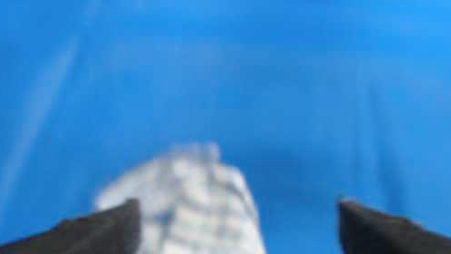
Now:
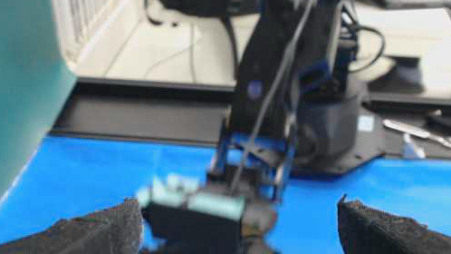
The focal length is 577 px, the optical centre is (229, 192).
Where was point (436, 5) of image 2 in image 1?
out of view
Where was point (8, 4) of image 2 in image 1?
out of view
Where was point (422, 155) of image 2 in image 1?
out of view
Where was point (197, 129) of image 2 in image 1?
out of view
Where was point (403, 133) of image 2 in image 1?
out of view
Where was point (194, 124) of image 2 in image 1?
out of view
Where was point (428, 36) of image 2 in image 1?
out of view
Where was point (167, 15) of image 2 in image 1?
out of view
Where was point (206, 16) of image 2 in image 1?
out of view
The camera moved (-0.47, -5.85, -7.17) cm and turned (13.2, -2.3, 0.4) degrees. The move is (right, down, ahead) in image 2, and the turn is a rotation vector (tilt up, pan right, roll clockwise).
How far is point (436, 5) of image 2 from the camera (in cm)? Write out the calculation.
In image 1: out of view, so can't triangulate
Depth by eye ≈ 149.6 cm
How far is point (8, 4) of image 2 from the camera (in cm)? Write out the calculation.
In image 1: out of view, so can't triangulate
Depth by eye ≈ 72.7 cm
